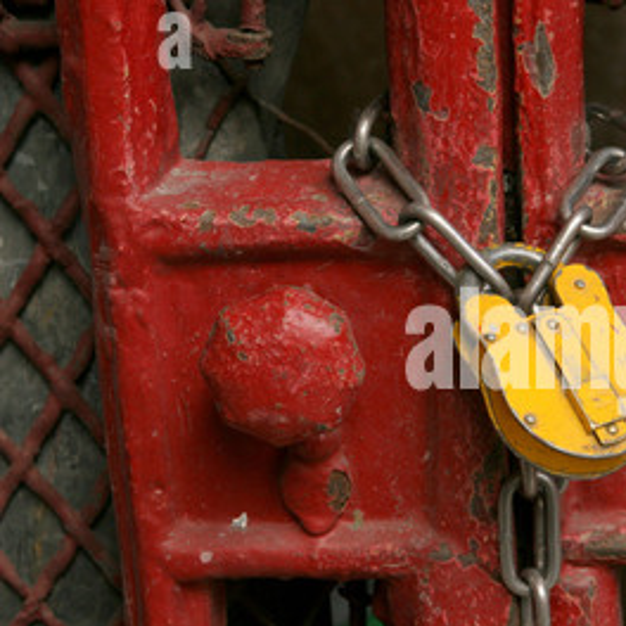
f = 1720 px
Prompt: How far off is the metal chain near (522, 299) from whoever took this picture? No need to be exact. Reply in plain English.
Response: The depth is 25 inches.

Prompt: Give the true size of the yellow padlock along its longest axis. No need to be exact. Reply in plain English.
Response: Looks like 4 inches.

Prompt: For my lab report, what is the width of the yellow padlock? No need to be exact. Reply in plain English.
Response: 2 inches, roughly.

